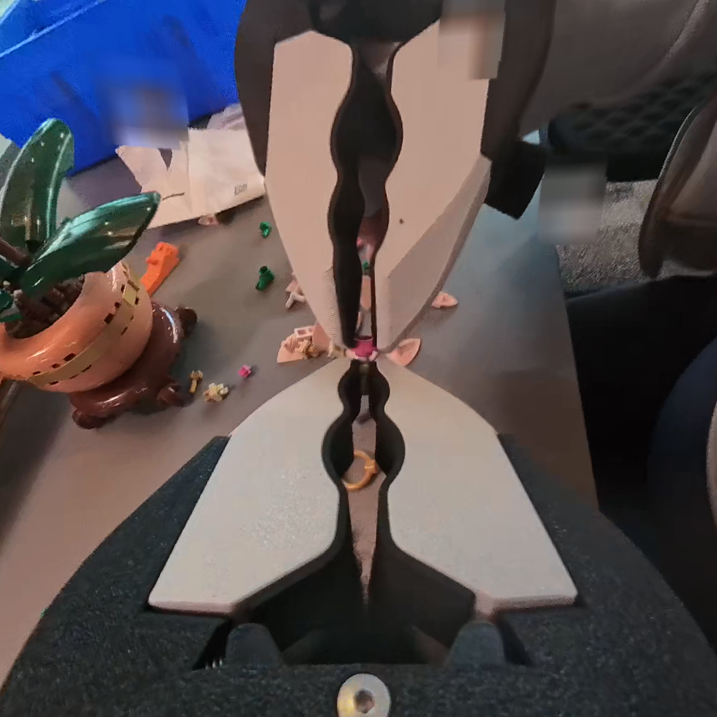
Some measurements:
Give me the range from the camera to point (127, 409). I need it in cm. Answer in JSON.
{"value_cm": 27.5}
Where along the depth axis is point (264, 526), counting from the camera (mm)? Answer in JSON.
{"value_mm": 74}
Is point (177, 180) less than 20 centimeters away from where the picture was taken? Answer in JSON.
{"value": false}
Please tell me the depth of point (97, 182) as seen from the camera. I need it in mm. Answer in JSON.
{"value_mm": 460}
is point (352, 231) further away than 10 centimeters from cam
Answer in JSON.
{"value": true}
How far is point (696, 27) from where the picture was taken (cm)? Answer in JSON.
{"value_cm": 19.0}
